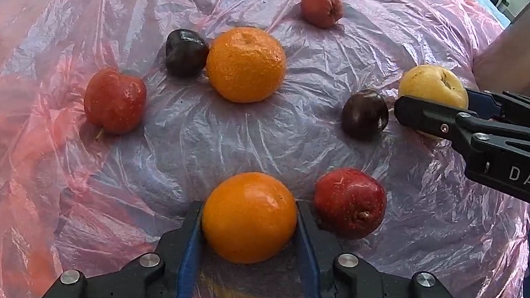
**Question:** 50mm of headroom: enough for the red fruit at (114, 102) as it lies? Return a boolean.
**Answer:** True

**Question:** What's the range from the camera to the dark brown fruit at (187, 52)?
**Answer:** 146mm

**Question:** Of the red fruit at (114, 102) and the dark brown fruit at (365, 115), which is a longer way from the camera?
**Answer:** The dark brown fruit

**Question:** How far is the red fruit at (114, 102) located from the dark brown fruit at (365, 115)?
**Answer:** 134mm

